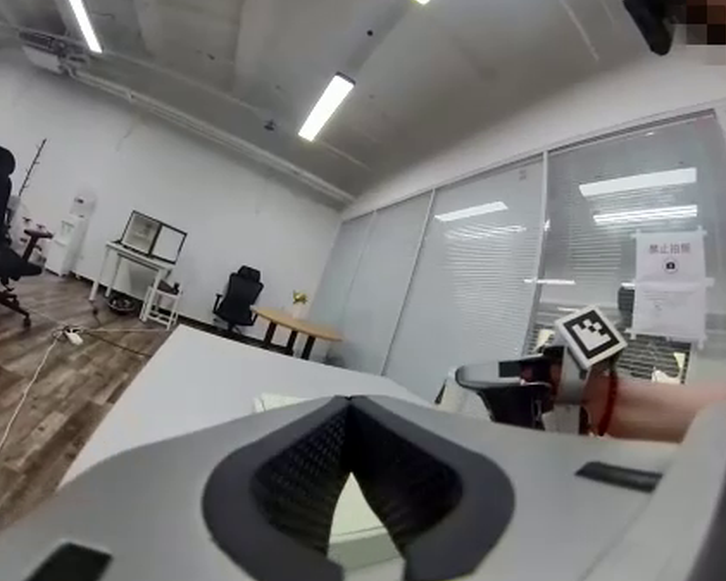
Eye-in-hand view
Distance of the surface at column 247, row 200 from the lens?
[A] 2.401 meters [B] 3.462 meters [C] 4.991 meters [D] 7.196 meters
B
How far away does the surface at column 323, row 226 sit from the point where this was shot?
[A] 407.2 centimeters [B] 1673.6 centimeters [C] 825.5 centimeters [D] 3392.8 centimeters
A
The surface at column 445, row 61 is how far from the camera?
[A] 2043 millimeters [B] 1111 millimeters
A
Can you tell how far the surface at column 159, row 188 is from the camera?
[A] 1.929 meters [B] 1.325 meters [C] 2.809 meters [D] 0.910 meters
C
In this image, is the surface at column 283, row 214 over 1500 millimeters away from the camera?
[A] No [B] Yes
B
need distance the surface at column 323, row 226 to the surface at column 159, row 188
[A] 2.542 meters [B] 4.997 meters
A
